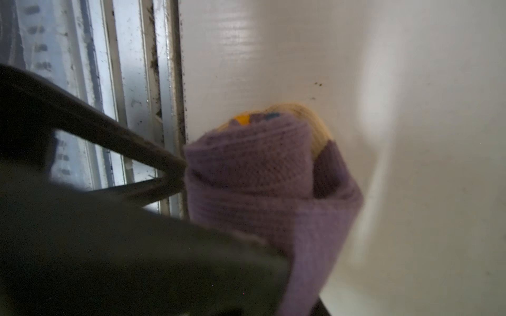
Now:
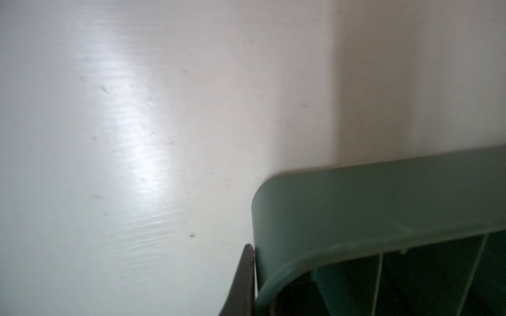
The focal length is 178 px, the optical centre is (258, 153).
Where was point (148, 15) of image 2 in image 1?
out of view
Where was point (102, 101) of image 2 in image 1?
out of view
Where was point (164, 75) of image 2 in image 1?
out of view
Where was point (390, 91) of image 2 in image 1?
out of view
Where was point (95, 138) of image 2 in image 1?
out of view
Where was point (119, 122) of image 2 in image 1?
out of view
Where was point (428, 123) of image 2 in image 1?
out of view
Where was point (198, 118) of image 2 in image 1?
out of view
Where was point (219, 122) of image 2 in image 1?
out of view
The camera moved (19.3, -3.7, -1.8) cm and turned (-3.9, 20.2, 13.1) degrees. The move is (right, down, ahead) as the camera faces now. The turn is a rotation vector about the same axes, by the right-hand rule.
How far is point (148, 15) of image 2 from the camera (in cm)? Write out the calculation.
Same point in image 1: out of view, so can't triangulate
Depth ≈ 10.2 cm
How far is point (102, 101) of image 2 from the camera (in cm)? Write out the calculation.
Same point in image 1: out of view, so can't triangulate
Depth ≈ 10.9 cm
